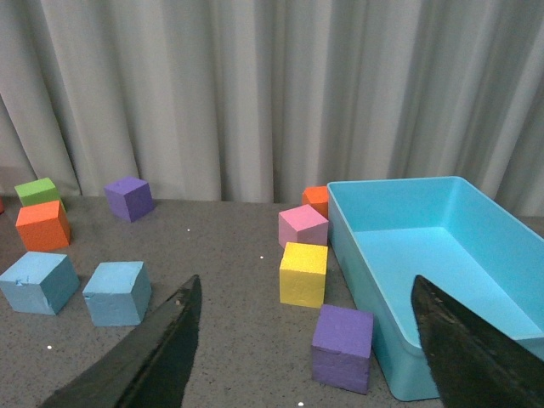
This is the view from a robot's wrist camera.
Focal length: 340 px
Q: State whether the blue block @ (40, 282) appears left or right of the gripper.
A: Left
Q: Give the along-axis distance from the fingertip plane to the blue block @ (40, 282).
A: 23.9 centimeters
